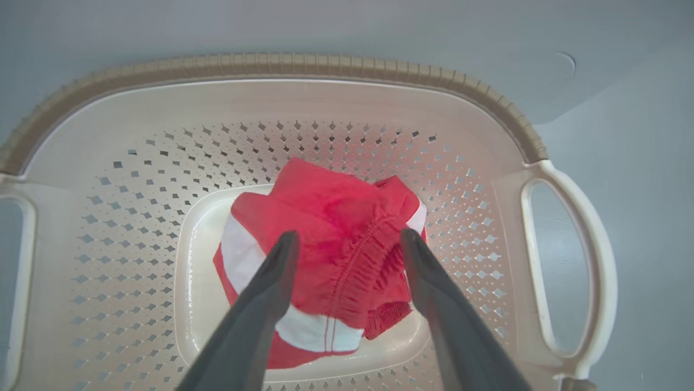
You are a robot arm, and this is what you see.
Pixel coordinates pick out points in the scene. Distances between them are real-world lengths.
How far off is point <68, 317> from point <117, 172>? 3.4 inches
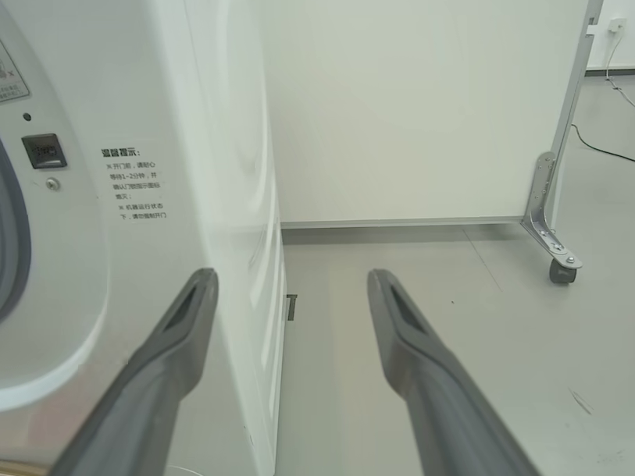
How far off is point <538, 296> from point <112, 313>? 27.5 inches
